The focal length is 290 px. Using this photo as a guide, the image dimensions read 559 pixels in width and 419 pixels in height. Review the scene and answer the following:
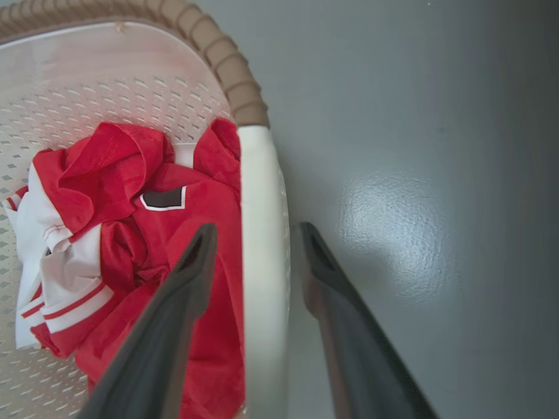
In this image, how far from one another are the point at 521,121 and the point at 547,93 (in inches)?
0.87

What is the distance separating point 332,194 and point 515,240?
4.46 inches

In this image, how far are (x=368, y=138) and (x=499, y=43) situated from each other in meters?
0.10

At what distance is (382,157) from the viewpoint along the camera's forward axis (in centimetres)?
20.6

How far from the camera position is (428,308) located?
19.7 centimetres

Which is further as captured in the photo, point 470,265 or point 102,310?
point 470,265

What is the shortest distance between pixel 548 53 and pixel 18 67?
0.30 meters

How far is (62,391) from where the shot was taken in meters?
0.18

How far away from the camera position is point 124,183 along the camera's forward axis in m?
0.19

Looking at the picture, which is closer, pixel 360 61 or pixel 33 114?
pixel 33 114

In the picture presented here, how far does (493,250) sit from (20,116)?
31.2cm

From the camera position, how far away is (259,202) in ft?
0.23

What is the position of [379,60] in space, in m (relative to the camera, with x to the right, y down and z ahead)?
(0.071, -0.106, 0.210)

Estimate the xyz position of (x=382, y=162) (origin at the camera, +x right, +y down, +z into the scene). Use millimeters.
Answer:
(70, -32, 206)

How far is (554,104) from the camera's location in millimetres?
187

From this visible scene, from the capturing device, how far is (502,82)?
0.636 ft

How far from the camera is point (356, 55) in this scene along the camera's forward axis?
0.21 m

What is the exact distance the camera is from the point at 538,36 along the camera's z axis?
19.0 cm

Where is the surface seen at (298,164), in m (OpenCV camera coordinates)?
(0.014, -0.034, 0.218)

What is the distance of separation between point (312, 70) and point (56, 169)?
0.659 feet

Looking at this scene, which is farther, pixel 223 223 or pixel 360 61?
pixel 360 61
